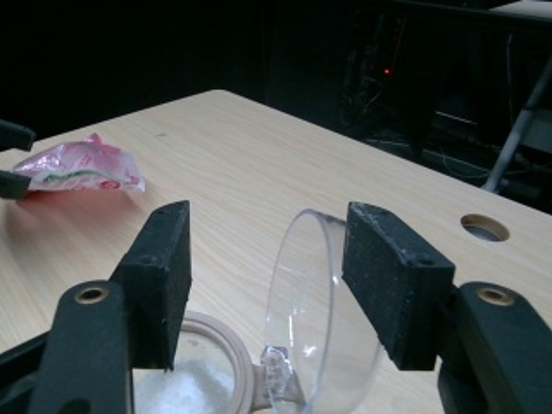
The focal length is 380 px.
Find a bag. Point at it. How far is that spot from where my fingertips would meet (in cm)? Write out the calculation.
Where the fingertips would meet: pixel (265, 228), depth ≈ 11.2 cm
Bag: pixel (81, 169), depth ≈ 42.1 cm
Forward = object depth − fingertip depth = 42.1 − 11.2 = 30.9 cm
Right of the fingertips ≈ -18.2 cm
Down from the fingertips ≈ -4.8 cm
Total distance = √(forward² + right² + down²) = √(30.9² + (-18.2)² + (-4.8)²) = 36.2 cm
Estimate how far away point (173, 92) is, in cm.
142.4
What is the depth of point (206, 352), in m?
0.20
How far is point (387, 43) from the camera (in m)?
1.89
